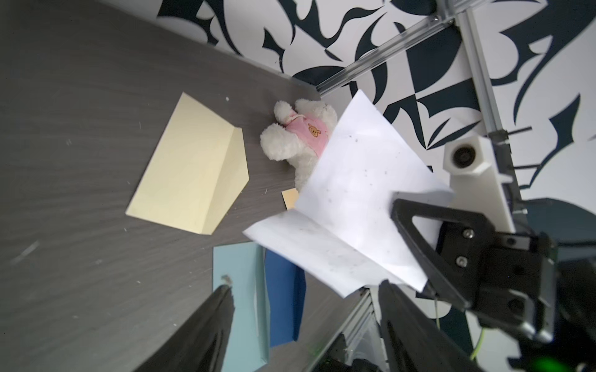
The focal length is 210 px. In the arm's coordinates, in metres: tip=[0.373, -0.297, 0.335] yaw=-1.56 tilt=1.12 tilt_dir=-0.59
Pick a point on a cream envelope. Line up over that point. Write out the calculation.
Cream envelope: pixel (195, 177)
Where the gripper would land: (132, 275)
Error right in the image ≈ 0.057 m
Error up in the image ≈ 0.152 m
Image right, in the arm's axes = (cos(yaw), sin(yaw)) = (cos(-1.56), sin(-1.56)) = (0.011, -1.000)
Image up, in the arm's axes = (-sin(yaw), cos(yaw)) = (1.000, 0.011)
Move = error right · image right + error up · image up = 0.057 · (0.011, -1.000) + 0.152 · (1.000, 0.011) = (0.153, -0.055) m
New position = tip + move = (0.373, -0.297) + (0.153, -0.055) = (0.526, -0.352) m
Distance to move = √(0.153² + (-0.055)²) = 0.163 m
Already lined up (within 0.02 m)? 0.163 ≥ 0.02, so no
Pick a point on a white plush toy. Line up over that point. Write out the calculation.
White plush toy: pixel (295, 141)
Where the gripper would land: (132, 275)
Error right in the image ≈ 0.225 m
Error up in the image ≈ 0.262 m
Image right, in the arm's axes = (cos(yaw), sin(yaw)) = (cos(-1.56), sin(-1.56)) = (0.011, -1.000)
Image up, in the arm's axes = (-sin(yaw), cos(yaw)) = (1.000, 0.011)
Move = error right · image right + error up · image up = 0.225 · (0.011, -1.000) + 0.262 · (1.000, 0.011) = (0.264, -0.222) m
New position = tip + move = (0.373, -0.297) + (0.264, -0.222) = (0.637, -0.519) m
Distance to move = √(0.264² + (-0.222)²) = 0.345 m
Already lined up (within 0.02 m)? 0.345 ≥ 0.02, so no
